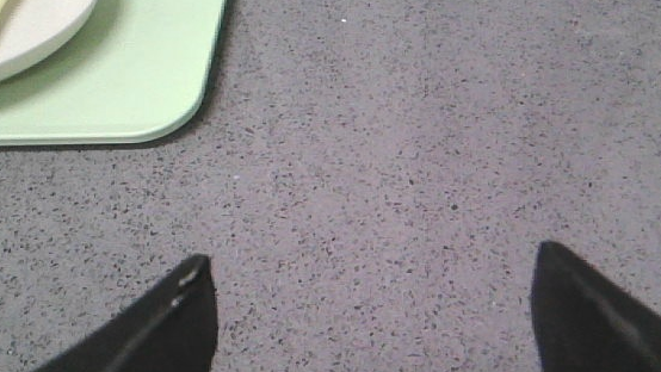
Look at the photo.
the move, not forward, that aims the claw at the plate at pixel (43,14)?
227 mm to the left; 4 mm up
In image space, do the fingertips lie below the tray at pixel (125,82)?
yes
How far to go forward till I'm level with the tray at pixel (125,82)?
approximately 251 mm
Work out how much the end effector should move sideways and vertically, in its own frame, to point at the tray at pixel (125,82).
154 mm to the left; 28 mm down
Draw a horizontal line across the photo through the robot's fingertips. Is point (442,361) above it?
no
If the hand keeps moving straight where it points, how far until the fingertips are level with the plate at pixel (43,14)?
approximately 305 mm
